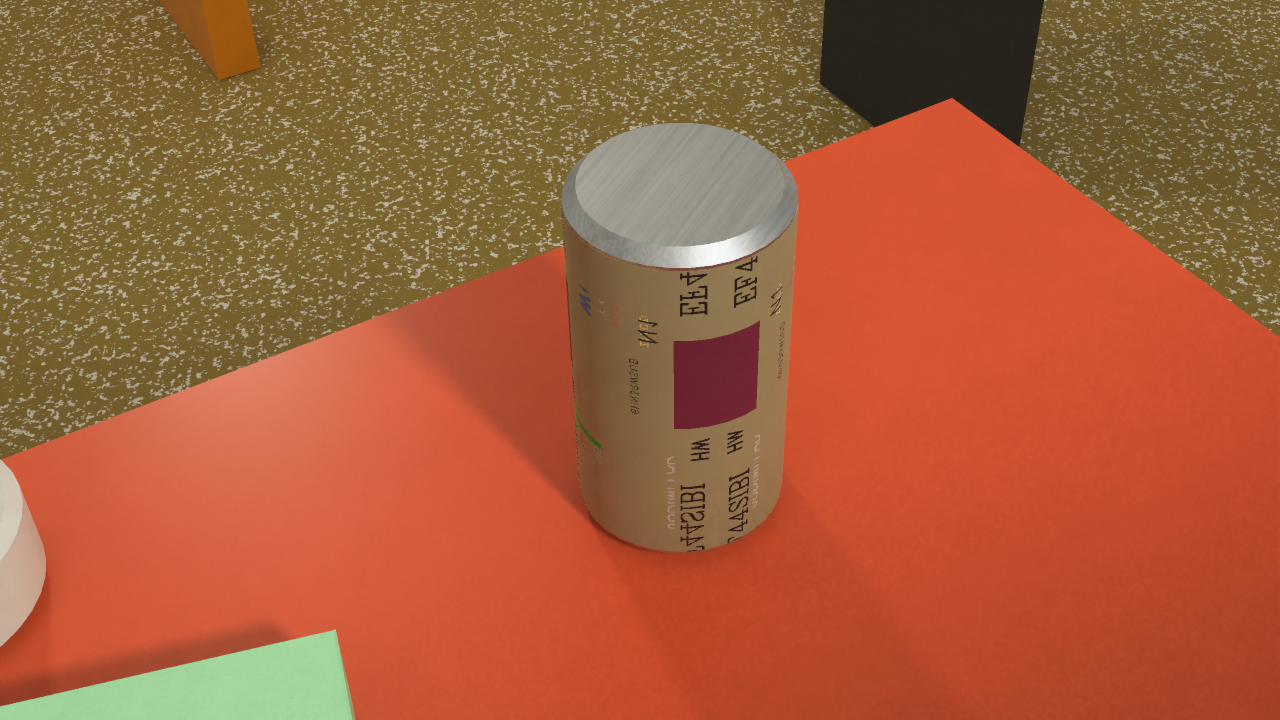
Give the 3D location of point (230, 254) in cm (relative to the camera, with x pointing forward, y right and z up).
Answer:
(190.7, -47.9, 12.3)

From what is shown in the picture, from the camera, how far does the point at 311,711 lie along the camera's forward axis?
16.78 inches

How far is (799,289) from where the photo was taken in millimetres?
607

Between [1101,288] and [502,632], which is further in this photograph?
[1101,288]

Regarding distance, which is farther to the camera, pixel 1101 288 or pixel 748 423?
pixel 1101 288

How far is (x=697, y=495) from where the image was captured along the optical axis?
49.0cm

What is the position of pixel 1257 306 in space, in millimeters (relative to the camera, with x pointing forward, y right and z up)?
(1805, 683, 59)

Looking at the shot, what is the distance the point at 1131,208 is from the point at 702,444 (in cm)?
158.5

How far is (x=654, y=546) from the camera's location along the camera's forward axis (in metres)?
0.506

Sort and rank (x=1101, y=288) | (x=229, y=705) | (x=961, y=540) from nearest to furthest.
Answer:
(x=229, y=705) → (x=961, y=540) → (x=1101, y=288)

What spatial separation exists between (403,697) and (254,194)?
160.1 cm

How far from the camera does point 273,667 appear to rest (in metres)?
0.437

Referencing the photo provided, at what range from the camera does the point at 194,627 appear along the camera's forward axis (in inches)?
19.45

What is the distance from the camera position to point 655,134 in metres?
0.469

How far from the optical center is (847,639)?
1.595ft

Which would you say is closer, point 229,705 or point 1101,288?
point 229,705

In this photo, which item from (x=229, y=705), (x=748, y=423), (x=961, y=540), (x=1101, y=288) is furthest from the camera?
(x=1101, y=288)

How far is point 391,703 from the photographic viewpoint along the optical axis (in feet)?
1.549

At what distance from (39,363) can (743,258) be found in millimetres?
1501

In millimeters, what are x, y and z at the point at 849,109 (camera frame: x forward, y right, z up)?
(2107, 271, 323)

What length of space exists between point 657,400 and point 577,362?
0.099 feet

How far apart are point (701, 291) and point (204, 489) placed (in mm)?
198
